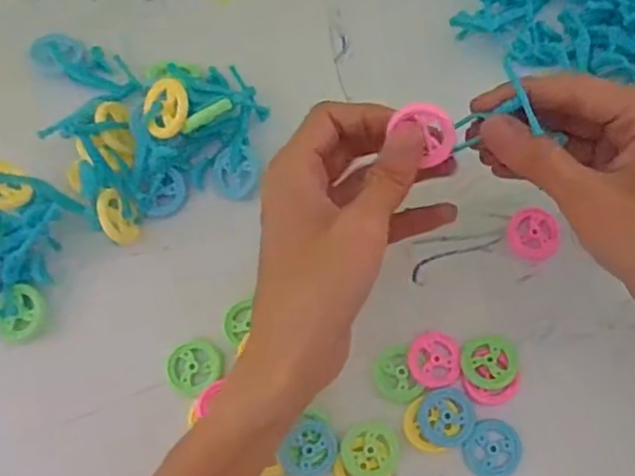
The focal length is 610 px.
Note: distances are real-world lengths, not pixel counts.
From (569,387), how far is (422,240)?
0.116 m

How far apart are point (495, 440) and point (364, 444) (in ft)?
0.225

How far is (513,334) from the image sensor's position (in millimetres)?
331

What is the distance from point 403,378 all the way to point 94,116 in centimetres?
21.7

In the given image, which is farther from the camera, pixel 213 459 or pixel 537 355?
pixel 537 355

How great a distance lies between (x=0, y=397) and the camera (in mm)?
356

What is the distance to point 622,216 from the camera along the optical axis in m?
0.237

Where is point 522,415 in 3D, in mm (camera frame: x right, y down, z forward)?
(116, 100, 325)

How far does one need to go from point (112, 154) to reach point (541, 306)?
0.817 ft

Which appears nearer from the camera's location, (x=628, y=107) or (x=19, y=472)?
(x=628, y=107)

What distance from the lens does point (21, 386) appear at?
364 mm

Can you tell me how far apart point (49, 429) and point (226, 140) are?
0.199 m

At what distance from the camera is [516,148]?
25.9 cm

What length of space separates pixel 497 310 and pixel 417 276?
4.9 cm

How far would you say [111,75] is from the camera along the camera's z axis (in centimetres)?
38.4

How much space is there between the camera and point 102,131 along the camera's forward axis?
1.156 feet

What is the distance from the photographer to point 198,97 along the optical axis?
35.7 cm

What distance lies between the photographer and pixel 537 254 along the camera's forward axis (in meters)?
0.331

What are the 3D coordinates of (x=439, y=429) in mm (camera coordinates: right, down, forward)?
(64, 99, 303)

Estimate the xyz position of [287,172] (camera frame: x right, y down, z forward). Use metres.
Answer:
(-0.011, -0.026, 0.266)

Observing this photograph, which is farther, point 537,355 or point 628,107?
point 537,355
